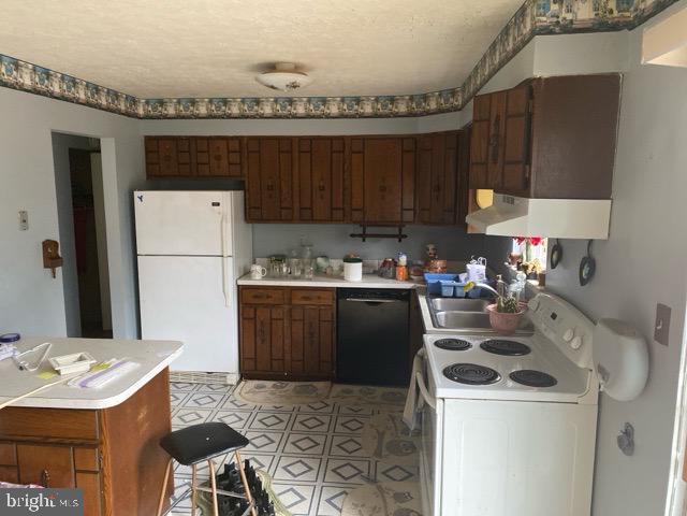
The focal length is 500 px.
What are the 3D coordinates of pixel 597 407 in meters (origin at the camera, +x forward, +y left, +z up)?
(1.93, -0.98, -0.58)

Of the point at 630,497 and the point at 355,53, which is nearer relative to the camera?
the point at 630,497

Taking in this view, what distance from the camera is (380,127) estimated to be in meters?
4.32

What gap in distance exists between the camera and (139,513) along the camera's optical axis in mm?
2199

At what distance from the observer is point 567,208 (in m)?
1.89

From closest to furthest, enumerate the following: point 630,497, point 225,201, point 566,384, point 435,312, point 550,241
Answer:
point 630,497, point 566,384, point 550,241, point 435,312, point 225,201

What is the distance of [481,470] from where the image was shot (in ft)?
6.48

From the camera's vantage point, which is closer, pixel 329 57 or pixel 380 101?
pixel 329 57

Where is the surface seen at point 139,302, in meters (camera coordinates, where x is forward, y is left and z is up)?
(4.44, 1.82, -0.40)

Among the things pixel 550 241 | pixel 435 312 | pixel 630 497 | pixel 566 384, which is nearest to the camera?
pixel 630 497

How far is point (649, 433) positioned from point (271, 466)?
6.96 feet

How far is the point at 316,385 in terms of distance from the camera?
4.17 meters

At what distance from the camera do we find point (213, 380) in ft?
13.9

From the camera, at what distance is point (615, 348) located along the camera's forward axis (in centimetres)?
162

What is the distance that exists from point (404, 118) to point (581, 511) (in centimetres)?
321

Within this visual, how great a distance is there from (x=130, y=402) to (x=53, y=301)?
1.72m

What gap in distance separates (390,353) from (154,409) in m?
2.16

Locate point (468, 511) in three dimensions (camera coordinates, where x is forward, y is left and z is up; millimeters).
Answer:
(2000, -502, -1015)

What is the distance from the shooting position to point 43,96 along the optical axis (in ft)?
10.7

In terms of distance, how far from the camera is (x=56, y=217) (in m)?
3.43

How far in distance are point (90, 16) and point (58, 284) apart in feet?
6.52

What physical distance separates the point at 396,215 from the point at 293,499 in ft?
7.77
